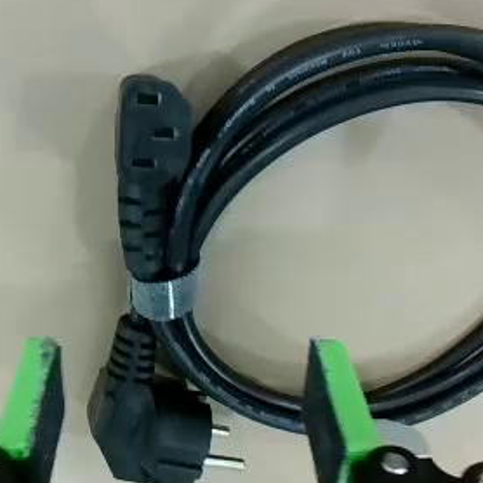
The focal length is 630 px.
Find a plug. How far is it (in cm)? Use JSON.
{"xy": [152, 426], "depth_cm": 19.7}
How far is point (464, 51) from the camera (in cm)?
13.7
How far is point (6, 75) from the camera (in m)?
0.164
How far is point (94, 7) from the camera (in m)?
0.154
